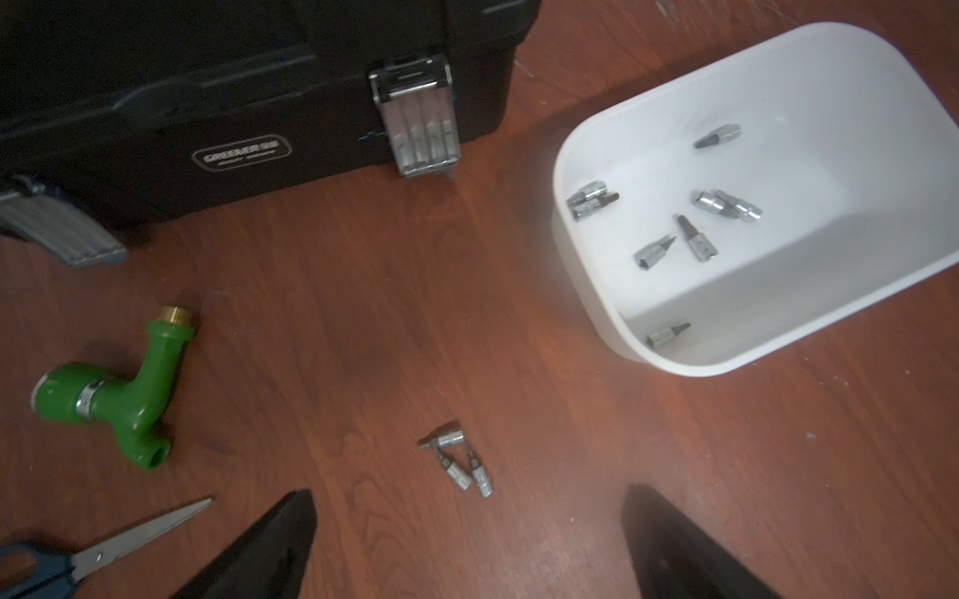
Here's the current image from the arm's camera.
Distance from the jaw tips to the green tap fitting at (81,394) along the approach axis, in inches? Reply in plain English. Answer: Measured along the approach axis, the fingertips are short of the green tap fitting at (81,394) by 4.5 in.
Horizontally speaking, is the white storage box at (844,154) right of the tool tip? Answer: Yep
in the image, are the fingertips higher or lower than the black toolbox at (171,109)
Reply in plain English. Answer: In the image, the fingertips appear lower than the black toolbox at (171,109).
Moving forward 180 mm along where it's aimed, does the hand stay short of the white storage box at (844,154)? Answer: Yep
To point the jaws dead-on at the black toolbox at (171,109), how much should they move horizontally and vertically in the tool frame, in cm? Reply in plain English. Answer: Aligning the claw with the black toolbox at (171,109) in the gripper's own frame takes 16.0 cm to the left and 9.7 cm up.
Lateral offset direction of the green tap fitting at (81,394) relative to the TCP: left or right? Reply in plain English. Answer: Aligning the TCP with the green tap fitting at (81,394) requires a shift to the left.
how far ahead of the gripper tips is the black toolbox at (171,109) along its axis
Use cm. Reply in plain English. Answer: The forward distance from the fingertips along the gripper's axis to the black toolbox at (171,109) is 14.2 cm.
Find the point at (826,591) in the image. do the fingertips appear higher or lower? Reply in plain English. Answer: In the image, the fingertips appear higher than the point at (826,591).
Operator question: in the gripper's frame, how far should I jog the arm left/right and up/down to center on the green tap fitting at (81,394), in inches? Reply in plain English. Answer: To center the green tap fitting at (81,394) on the tool axis, the gripper moves 10.4 in to the left and 2.4 in down.
